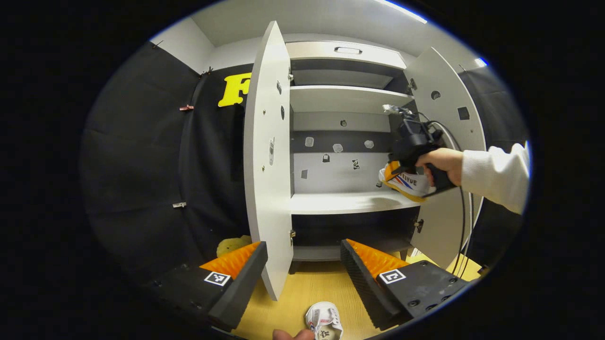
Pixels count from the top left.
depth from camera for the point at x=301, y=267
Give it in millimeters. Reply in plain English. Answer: Looking through the camera, the point at x=301, y=267 is about 504 millimeters away.
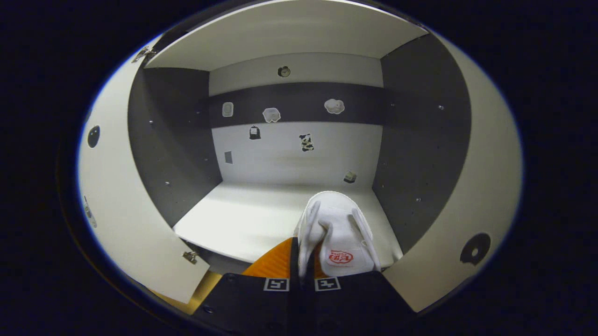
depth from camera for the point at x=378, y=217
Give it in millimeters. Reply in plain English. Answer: Looking through the camera, the point at x=378, y=217 is about 300 millimeters away.
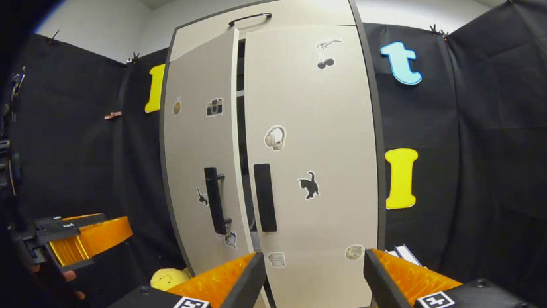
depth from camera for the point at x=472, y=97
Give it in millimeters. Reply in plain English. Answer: Looking through the camera, the point at x=472, y=97 is about 685 millimeters away.
